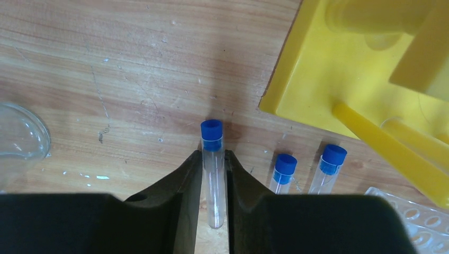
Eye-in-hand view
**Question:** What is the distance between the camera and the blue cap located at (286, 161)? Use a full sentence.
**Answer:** Looking through the camera, the blue cap located at (286, 161) is about 14.6 centimeters away.

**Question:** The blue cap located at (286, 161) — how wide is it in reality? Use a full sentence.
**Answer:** Measured across, the blue cap located at (286, 161) comes to 1.3 centimeters.

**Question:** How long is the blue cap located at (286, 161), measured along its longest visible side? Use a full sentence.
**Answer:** In the real world, the longest dimension of the blue cap located at (286, 161) is about 2.0 centimeters.

